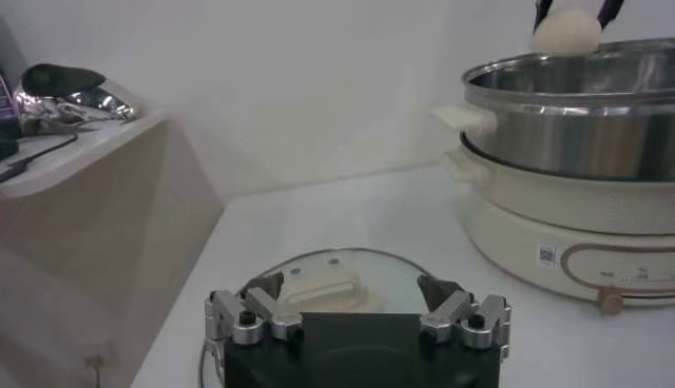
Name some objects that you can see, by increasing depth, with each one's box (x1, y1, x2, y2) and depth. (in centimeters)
- shiny silver black object: [463, 39, 675, 182]; 27.0 cm
- white electric steamer pot: [436, 39, 675, 314]; 30.8 cm
- glass pot lid: [199, 248, 428, 388]; 37.0 cm
- shiny silver black object: [14, 64, 140, 136]; 56.8 cm

